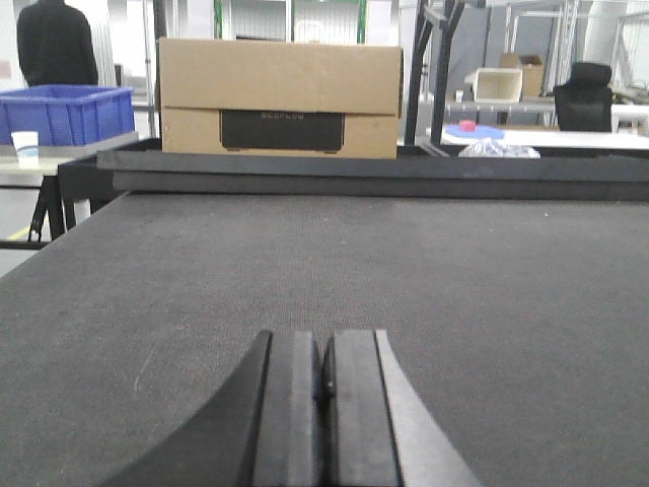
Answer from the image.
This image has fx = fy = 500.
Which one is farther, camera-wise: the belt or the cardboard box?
The cardboard box.
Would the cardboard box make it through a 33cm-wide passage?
yes
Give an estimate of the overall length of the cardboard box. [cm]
45.8cm, roughly.
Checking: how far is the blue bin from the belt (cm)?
The distance is about 127.2cm.
